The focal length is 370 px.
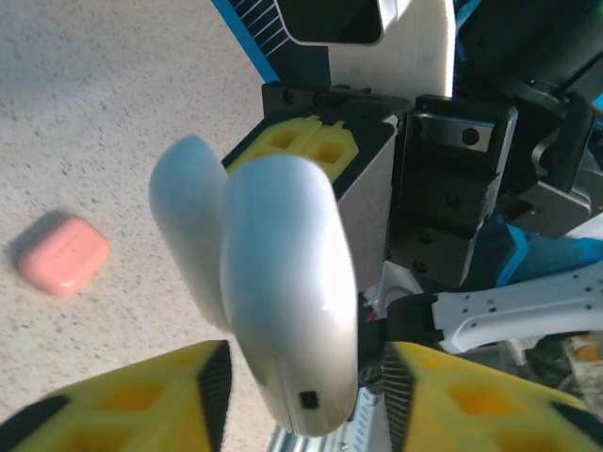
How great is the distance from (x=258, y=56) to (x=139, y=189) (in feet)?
1.319

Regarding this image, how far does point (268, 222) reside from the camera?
0.061 m

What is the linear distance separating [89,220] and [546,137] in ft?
1.089

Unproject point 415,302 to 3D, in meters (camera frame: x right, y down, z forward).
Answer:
(0.148, 0.100, 0.473)

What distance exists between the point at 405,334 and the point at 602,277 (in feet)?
0.703

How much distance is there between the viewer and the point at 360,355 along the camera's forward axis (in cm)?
49.8

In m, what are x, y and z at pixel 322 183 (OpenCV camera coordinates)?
(0.004, -0.008, 0.069)

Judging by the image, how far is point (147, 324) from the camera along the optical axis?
317mm

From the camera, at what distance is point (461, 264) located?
0.138 meters

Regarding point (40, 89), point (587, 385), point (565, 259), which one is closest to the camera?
point (40, 89)

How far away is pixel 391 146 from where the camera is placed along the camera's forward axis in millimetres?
112

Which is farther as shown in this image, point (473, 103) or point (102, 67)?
point (102, 67)

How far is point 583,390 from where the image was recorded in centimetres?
298.5

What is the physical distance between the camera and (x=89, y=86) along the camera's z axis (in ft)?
1.147

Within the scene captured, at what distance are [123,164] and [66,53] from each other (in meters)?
0.116

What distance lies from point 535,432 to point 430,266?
9.5 centimetres

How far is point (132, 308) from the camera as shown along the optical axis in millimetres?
311

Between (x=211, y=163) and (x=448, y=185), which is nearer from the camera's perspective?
(x=211, y=163)

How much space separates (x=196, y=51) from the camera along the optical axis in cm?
49.7

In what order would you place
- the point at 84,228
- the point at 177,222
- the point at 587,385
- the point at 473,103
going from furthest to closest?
the point at 587,385 → the point at 84,228 → the point at 473,103 → the point at 177,222

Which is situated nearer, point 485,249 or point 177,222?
point 177,222

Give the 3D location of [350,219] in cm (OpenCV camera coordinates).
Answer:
(1.4, -0.2, 10.7)

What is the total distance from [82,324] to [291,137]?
245mm
